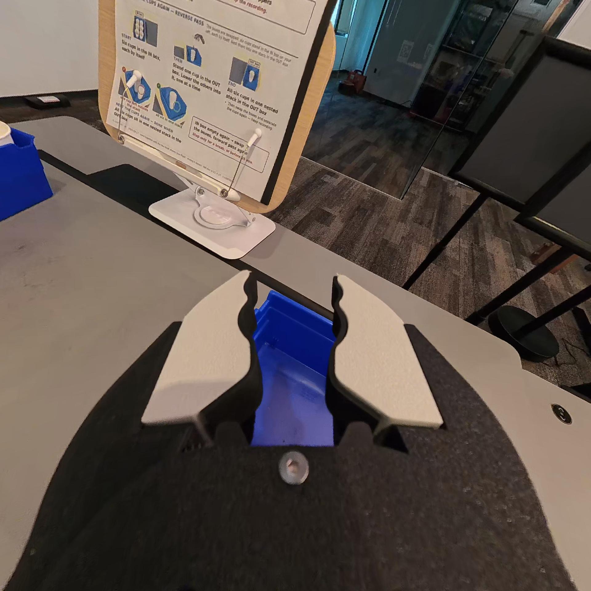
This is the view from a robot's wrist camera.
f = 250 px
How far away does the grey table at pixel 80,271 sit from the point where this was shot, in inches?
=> 14.9
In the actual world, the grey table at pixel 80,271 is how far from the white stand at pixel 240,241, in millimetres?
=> 260
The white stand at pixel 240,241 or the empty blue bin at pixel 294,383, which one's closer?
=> empty blue bin
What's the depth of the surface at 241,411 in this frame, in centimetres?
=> 7.0
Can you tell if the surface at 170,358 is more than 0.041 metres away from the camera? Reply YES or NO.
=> YES
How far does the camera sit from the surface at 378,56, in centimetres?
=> 481.9
